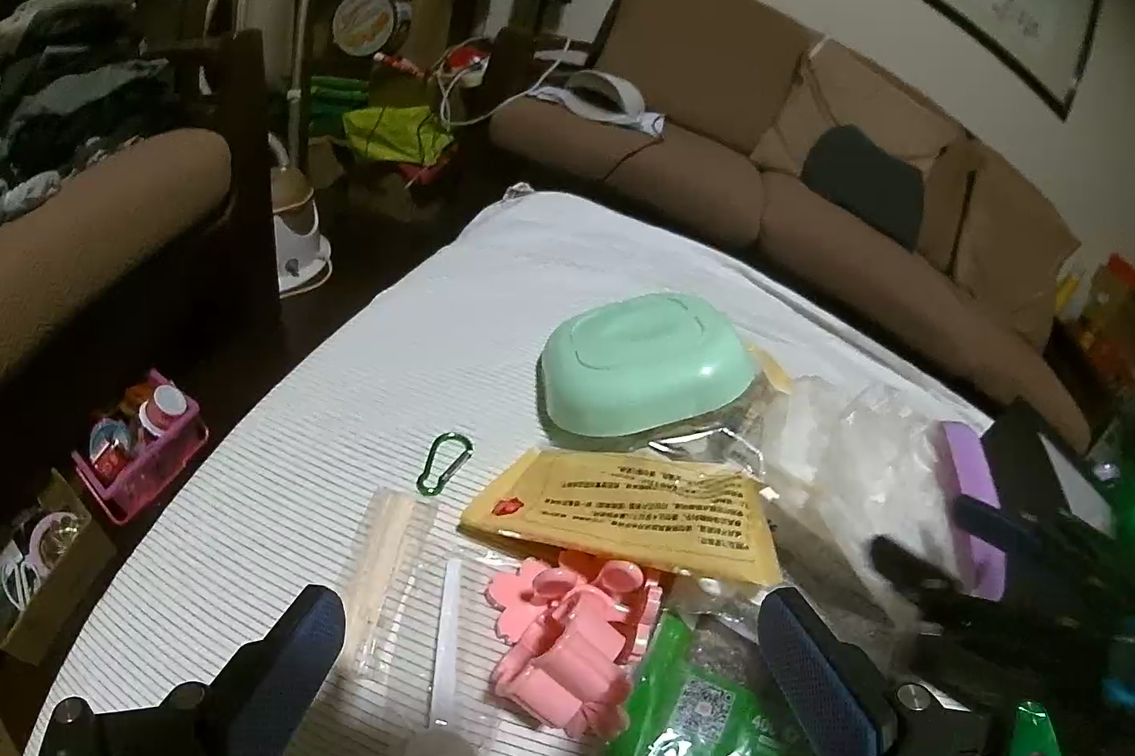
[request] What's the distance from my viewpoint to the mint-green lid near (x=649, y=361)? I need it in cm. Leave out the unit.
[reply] 25.7
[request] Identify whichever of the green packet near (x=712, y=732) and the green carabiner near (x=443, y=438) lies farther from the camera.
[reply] green carabiner
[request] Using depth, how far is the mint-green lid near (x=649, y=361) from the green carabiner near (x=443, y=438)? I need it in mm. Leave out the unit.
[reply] 118
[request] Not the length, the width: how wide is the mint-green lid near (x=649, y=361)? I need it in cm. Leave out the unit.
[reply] 11.5
